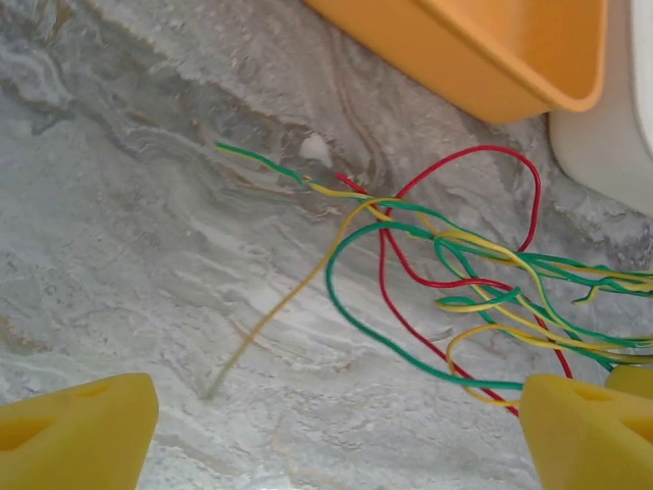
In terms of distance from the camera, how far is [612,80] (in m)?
0.311

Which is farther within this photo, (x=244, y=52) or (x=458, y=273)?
(x=458, y=273)

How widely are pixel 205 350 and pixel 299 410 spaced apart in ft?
0.200

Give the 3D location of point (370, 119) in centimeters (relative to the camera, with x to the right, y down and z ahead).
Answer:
(2.6, -8.1, 25.9)

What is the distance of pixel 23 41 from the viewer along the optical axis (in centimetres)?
16.6

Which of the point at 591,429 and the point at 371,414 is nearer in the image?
the point at 591,429

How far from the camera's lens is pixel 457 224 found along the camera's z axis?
0.291m

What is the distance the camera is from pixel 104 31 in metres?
0.183

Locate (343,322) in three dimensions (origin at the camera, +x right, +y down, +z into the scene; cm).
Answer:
(0.7, 4.4, 23.1)

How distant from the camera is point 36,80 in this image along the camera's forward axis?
167 mm

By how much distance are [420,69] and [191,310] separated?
202 millimetres

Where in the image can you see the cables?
[469, 276]

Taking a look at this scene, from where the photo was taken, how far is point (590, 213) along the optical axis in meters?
0.394

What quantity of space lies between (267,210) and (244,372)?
84 millimetres

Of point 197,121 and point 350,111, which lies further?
point 350,111

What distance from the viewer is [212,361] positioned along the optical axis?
0.191 metres

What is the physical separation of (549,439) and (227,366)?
14.9cm

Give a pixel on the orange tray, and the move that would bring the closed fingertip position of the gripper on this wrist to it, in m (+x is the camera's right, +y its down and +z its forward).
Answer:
(480,61), offset (0.085, -0.142, 0.138)

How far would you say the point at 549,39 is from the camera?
320mm
